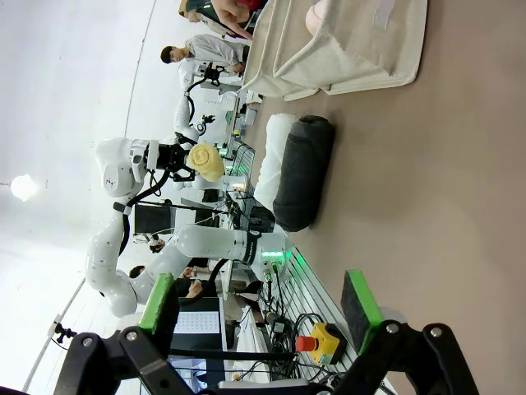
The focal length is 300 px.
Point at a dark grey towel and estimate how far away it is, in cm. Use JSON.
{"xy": [311, 137], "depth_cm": 48.6}
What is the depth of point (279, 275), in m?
1.052
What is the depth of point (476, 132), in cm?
21.9
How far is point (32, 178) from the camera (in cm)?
360.0
